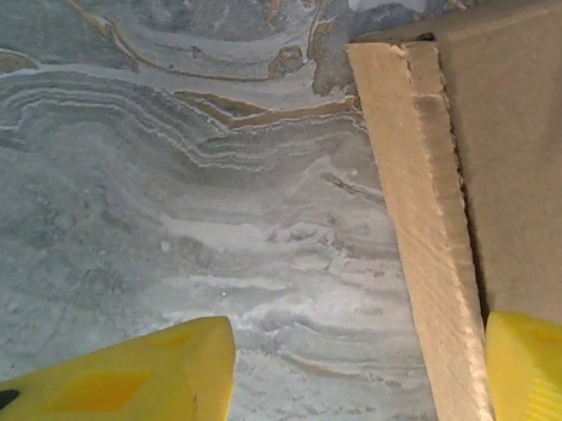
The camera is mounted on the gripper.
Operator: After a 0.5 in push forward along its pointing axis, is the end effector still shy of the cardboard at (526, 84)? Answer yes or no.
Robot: yes
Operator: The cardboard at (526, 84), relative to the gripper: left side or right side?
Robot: right
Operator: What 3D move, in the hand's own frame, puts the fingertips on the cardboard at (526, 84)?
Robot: right 1.3 in, up 1.8 in, forward 0.9 in
